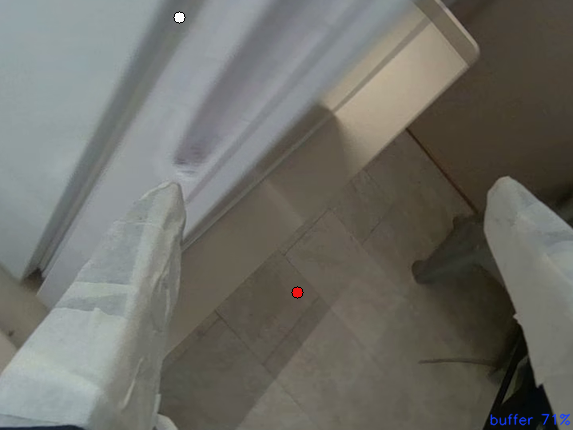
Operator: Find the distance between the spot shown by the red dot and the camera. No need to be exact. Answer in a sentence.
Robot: The distance between the lens and the spot shown by the red dot is 1.6 m.
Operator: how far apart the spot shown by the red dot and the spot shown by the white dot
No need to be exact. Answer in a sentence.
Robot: In the real scene, the spot shown by the red dot and the spot shown by the white dot are separated by 1.5 m, point to point.
